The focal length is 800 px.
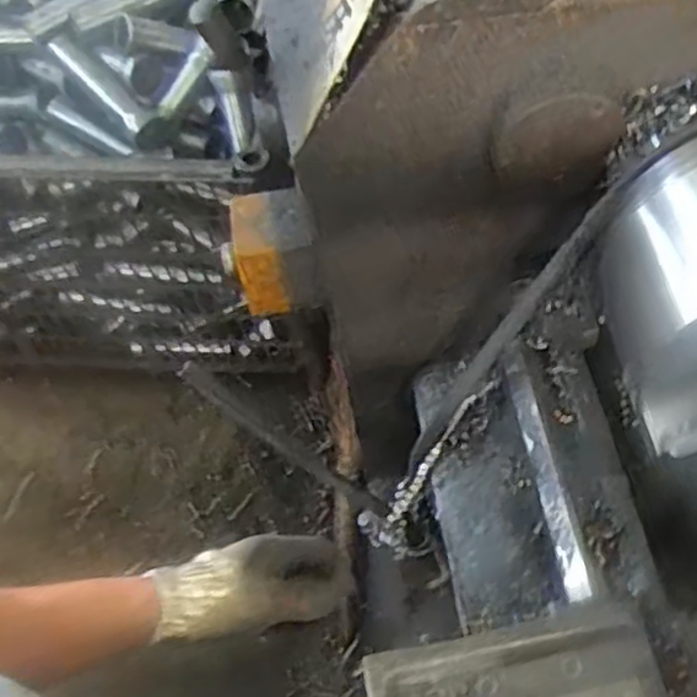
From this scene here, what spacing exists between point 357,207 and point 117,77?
2.414ft

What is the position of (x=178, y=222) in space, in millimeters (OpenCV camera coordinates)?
(-243, -183, 1261)

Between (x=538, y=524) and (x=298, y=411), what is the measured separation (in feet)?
3.050

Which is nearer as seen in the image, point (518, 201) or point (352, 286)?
point (518, 201)

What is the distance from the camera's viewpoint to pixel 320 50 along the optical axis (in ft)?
1.759

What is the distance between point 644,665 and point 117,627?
0.357 metres

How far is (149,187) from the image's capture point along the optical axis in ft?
3.973

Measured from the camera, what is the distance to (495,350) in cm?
64.7

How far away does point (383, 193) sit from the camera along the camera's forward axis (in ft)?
1.968

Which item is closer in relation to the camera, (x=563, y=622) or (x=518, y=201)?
(x=563, y=622)

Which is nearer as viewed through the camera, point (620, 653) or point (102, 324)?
point (620, 653)

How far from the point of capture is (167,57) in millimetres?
1207

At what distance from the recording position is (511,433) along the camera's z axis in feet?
2.378

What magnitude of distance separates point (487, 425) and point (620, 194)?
0.909 ft

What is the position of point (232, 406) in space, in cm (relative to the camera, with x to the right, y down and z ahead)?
(-21.7, 11.6, 160.9)

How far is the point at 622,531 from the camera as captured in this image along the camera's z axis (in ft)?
1.974

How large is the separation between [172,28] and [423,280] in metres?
0.713

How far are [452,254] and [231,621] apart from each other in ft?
1.080

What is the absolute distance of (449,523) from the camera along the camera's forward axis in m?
0.712

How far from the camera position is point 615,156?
1.829 ft

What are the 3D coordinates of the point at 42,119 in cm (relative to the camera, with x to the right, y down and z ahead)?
(-44.2, -33.5, 130.5)

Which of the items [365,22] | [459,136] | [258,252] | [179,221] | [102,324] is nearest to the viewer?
[365,22]

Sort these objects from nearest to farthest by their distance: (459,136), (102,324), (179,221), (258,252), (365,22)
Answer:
(365,22), (459,136), (258,252), (179,221), (102,324)
